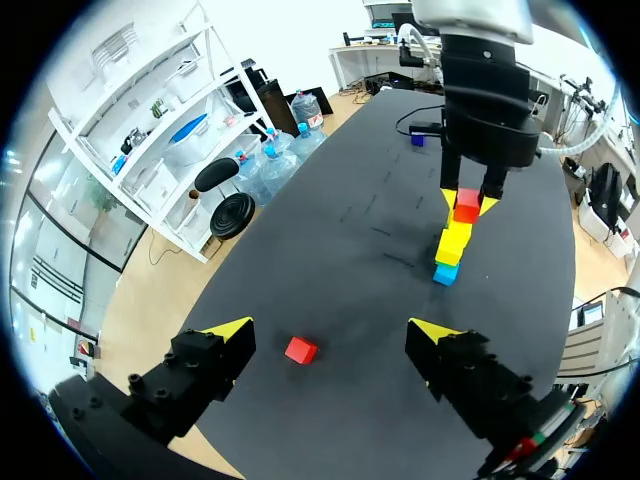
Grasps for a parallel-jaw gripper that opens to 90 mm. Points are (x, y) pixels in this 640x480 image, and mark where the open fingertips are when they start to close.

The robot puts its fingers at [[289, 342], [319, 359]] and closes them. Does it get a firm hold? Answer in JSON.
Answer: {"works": true}

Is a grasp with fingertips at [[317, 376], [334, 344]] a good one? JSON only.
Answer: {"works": false, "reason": "misses"}

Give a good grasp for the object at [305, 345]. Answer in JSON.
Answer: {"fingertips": [[292, 335], [318, 365]]}

